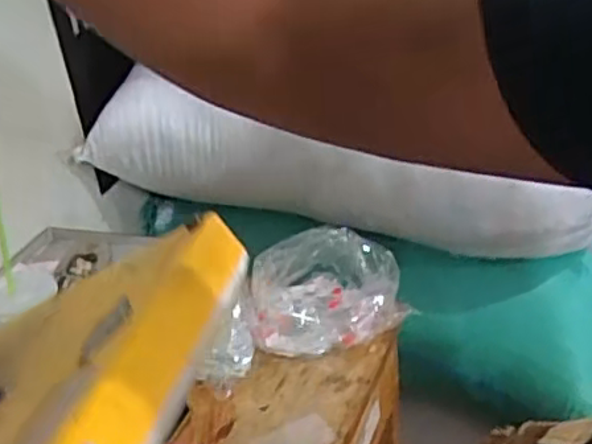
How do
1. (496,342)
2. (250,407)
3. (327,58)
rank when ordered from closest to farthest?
1. (327,58)
2. (250,407)
3. (496,342)

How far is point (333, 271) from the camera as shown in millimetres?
1006

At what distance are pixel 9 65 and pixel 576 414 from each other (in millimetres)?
1028

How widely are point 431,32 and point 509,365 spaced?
1015mm

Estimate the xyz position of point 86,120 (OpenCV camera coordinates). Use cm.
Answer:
(-33.5, -15.9, 124.1)

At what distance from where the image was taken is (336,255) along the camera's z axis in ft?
3.25

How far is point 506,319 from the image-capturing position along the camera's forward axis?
4.085 feet

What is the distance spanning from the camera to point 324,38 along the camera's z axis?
311mm

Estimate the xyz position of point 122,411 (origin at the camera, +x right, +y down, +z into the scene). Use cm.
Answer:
(-8.7, 9.5, 37.2)

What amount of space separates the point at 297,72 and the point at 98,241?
0.88 meters

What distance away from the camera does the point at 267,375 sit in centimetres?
88.3

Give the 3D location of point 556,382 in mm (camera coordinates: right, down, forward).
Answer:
(439, 270, 1225)

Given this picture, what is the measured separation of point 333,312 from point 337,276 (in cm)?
10.9

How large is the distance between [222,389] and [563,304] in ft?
2.19

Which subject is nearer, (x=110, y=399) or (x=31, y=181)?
(x=110, y=399)

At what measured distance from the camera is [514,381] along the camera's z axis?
1.23m

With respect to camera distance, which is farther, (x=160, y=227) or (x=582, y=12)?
(x=160, y=227)

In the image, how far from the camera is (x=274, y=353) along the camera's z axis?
2.999ft

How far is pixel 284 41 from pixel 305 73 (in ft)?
0.07

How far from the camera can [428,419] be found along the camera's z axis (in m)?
1.39

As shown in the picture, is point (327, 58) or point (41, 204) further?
point (41, 204)

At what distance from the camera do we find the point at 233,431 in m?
0.83

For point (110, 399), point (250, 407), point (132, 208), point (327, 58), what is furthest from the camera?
point (132, 208)
